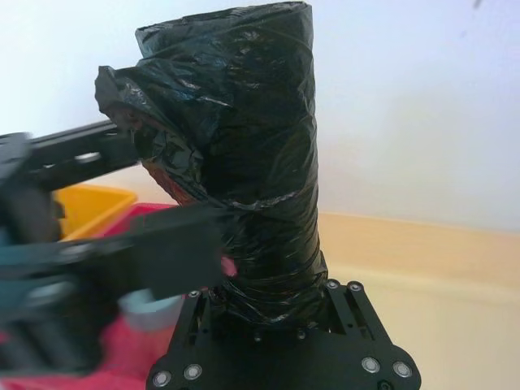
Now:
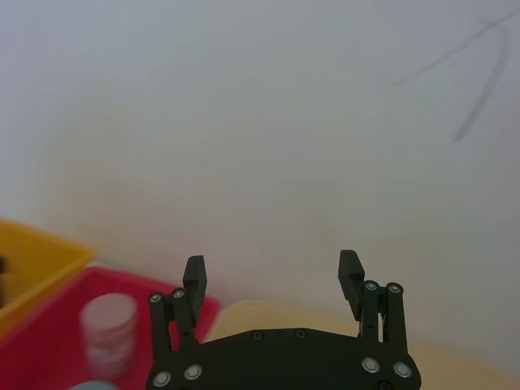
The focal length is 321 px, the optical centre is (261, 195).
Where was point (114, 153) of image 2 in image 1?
hidden
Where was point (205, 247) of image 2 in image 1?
hidden
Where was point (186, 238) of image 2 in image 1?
hidden
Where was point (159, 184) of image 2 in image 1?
hidden
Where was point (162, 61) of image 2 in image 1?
out of view
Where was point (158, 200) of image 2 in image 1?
hidden
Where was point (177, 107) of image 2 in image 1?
hidden
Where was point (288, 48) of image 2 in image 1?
out of view
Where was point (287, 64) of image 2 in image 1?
out of view
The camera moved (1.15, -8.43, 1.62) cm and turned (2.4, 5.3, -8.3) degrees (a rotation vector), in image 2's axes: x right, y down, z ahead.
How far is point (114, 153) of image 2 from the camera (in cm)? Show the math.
Match in image 1: hidden, so can't triangulate
Estimated depth ≈ 43.5 cm
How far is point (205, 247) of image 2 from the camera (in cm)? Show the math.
Match in image 1: hidden, so can't triangulate
Estimated depth ≈ 45.0 cm
